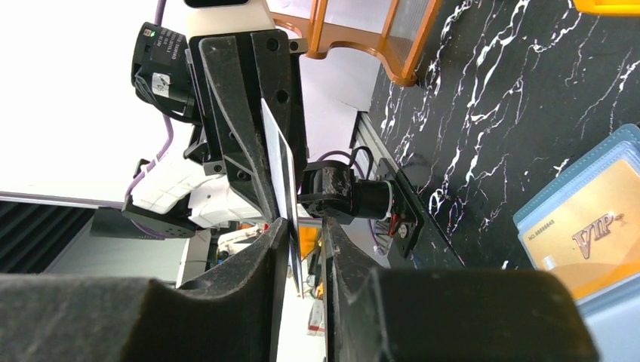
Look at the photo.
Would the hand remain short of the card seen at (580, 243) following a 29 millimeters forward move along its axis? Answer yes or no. No
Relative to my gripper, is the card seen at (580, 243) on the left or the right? Right
